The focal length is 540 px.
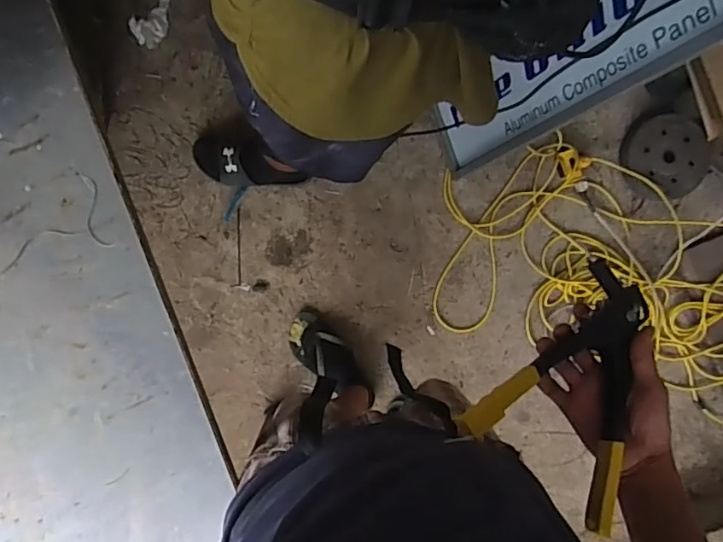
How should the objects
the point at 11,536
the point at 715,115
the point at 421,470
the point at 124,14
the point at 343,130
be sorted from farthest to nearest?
the point at 124,14 → the point at 715,115 → the point at 11,536 → the point at 343,130 → the point at 421,470

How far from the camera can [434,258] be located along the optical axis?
4.561 ft

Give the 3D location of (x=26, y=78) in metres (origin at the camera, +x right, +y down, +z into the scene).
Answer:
(-0.363, -0.209, 0.592)

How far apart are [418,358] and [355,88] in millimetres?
1033

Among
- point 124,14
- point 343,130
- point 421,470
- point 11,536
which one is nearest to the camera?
point 421,470

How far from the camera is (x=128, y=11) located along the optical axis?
1.318 m

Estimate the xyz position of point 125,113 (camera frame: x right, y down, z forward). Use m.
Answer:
(-0.575, -0.384, 1.332)

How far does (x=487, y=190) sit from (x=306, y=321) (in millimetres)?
567

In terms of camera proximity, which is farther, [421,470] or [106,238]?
[106,238]

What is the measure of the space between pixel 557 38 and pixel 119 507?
63.4cm

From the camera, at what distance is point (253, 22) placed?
42.6 cm

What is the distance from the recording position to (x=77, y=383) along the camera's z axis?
0.585m

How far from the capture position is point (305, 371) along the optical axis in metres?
1.336

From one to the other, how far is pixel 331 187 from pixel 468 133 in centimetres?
36.0

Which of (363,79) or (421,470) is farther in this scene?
(363,79)

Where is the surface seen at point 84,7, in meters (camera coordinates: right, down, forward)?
(-0.652, -0.620, 1.284)

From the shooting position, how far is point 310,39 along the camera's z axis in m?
0.411

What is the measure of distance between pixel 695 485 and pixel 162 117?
1678 millimetres

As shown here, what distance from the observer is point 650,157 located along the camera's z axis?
1.380 metres

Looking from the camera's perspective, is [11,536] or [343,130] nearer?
[343,130]

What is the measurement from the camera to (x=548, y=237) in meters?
1.408

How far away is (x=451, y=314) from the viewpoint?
139.1 cm

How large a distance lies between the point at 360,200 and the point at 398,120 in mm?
871
